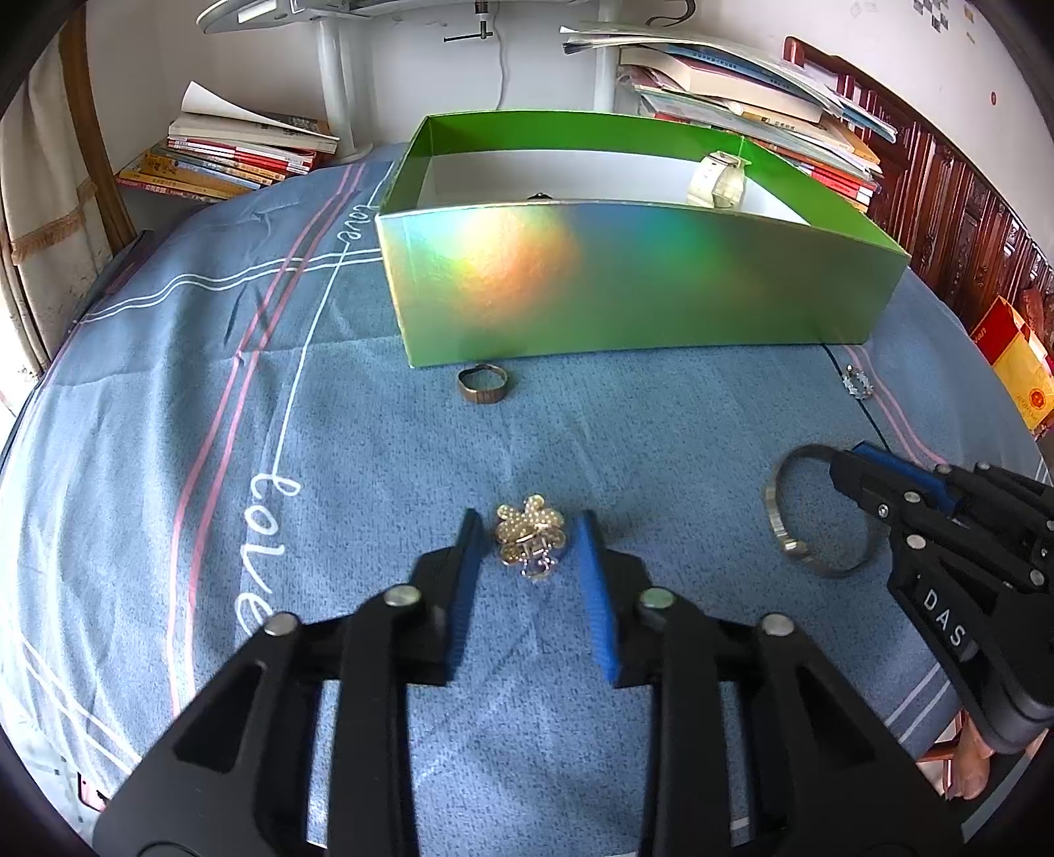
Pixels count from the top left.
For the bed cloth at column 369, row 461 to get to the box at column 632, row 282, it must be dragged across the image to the right.
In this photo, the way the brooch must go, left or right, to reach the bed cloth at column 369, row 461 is left.
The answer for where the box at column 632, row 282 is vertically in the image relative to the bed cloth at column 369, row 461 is up.
